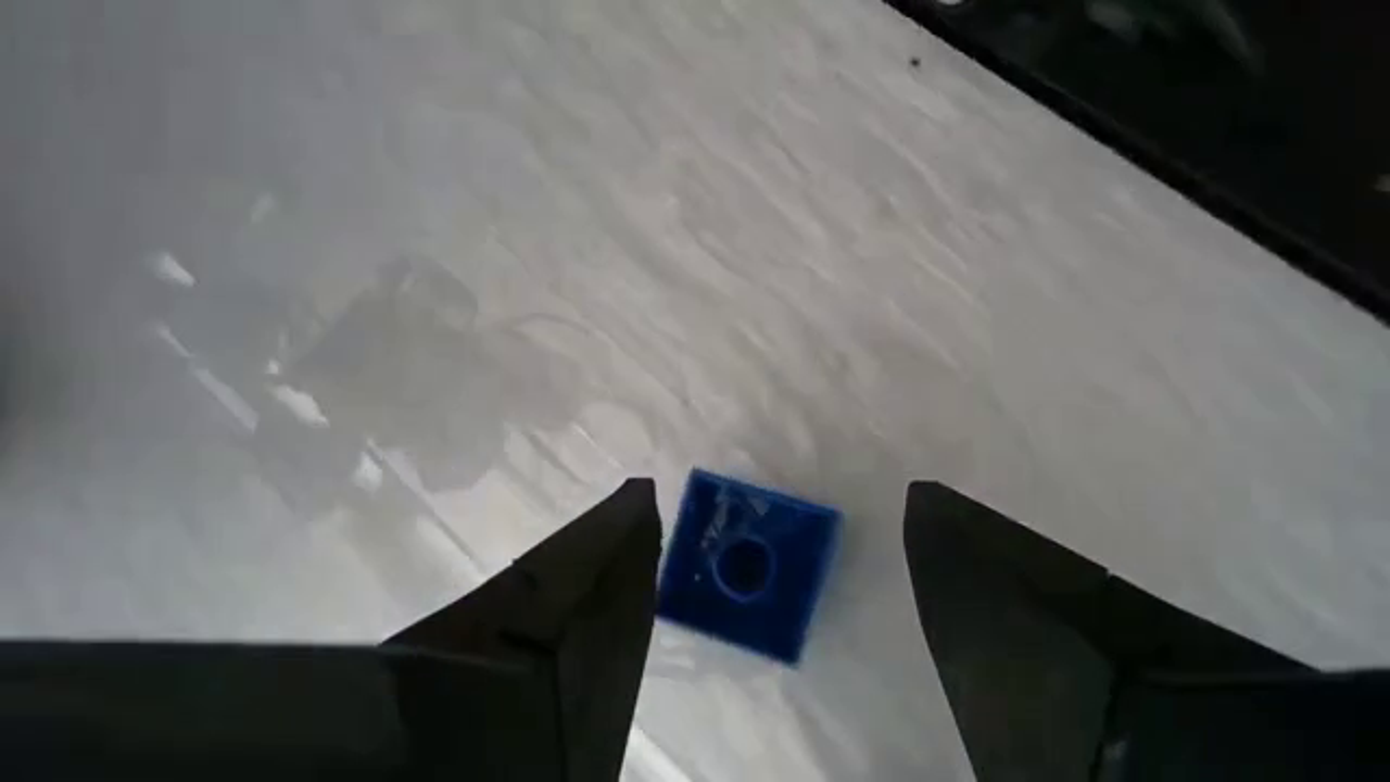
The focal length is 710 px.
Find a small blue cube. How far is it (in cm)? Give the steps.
Position in the image: (754, 539)
Edge pixels: (721, 637), (768, 492)
Size in the image = sqrt((768 - 721)**2 + (637 - 492)**2) = 152 px
Physical size ~ 3.0 cm
Depth = focal length * physical size / size in the image = 710 * 3.0 / 152 = 14.0 cm
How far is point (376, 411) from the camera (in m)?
0.188
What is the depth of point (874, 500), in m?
0.162
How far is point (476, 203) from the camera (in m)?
0.194
